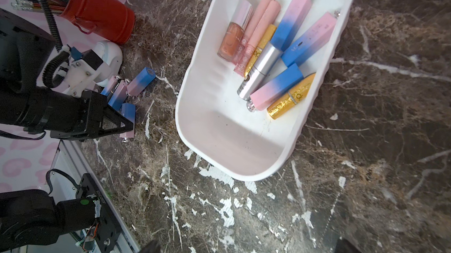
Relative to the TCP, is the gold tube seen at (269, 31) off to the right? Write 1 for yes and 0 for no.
1

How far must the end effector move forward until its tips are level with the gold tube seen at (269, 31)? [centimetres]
21.3 cm.

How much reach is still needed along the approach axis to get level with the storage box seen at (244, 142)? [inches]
6.5 in.

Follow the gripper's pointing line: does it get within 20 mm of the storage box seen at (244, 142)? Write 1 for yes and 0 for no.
0

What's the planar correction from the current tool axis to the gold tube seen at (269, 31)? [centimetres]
Right: 2.9 cm, up: 9.0 cm.

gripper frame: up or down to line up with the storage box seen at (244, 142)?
Down.

